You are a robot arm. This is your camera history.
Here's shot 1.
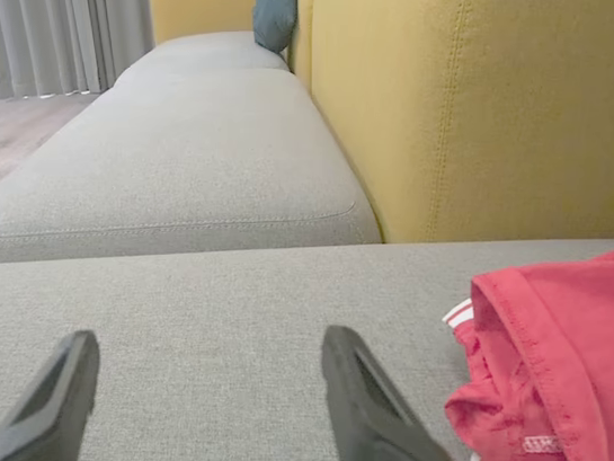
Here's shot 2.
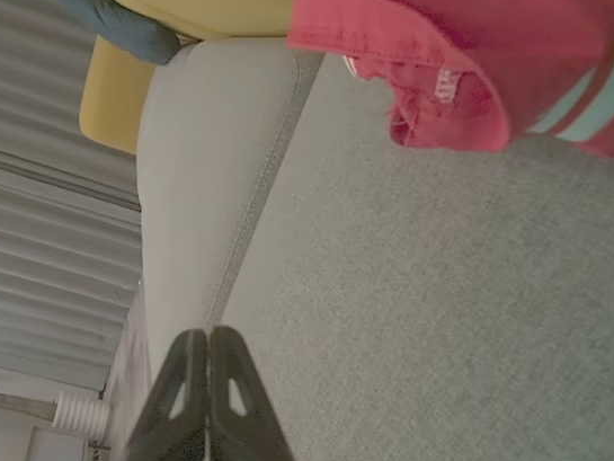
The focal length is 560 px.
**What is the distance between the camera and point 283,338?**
31.4 cm

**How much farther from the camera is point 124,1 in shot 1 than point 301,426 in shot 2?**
323.2 cm

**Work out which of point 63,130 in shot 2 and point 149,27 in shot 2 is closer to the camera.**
point 149,27 in shot 2

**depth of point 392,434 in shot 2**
21.1 cm

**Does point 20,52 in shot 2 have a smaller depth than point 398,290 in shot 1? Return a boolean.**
false

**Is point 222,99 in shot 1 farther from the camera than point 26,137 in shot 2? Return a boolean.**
false

